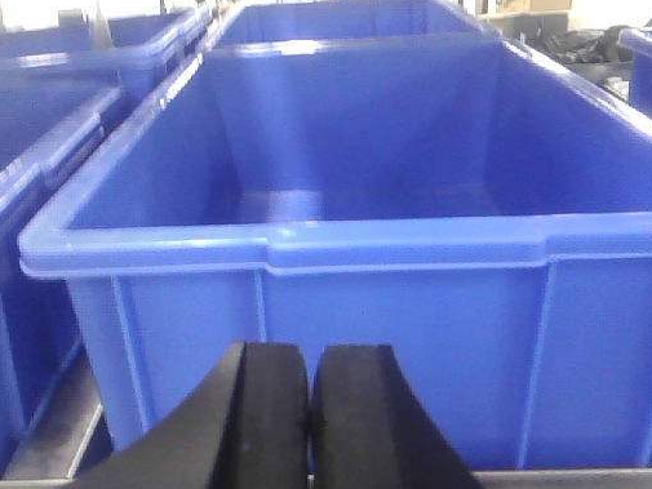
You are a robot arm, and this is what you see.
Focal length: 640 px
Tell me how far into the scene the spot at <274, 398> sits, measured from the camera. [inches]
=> 4.2
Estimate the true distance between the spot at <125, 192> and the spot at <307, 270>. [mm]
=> 171
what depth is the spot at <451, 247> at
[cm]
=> 28.4
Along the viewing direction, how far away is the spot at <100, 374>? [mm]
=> 326
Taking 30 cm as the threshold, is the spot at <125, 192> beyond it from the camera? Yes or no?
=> yes
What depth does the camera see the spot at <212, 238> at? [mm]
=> 288
